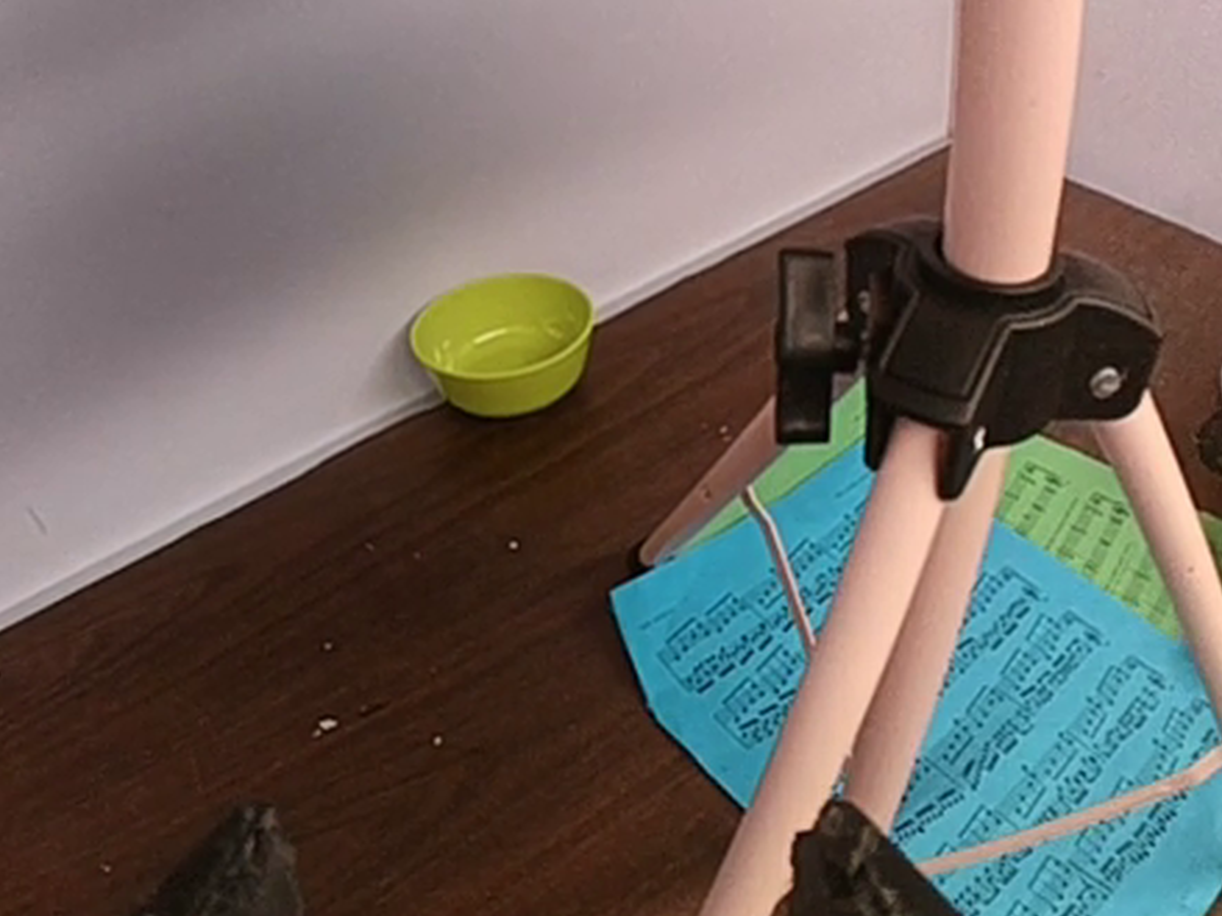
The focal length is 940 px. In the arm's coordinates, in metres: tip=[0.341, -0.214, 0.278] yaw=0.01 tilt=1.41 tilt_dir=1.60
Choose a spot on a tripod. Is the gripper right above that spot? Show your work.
Tripod: at (989, 338)
Where the gripper would land: below the picture
Gap right in the picture ~ 0.072 m
Gap up in the picture ~ 0.066 m
Picture right, in the arm's axes = (cos(yaw), sin(yaw)) = (cos(0.01), sin(0.01)) = (1.000, 0.010)
Picture up, in the arm's axes = (-sin(yaw), cos(yaw)) = (-0.010, 1.000)
Move = gap right * picture right + gap up * picture up = 0.072 * (1.000, 0.010) + 0.066 * (-0.010, 1.000) = (0.071, 0.067) m
Goal = tip + move = (0.341, -0.214) + (0.071, 0.067) = (0.412, -0.147) m
Length of the move = sqrt(0.071**2 + 0.067**2) = 0.098 m
Lined up (within 0.02 m)? 0.098 >= 0.02, so no
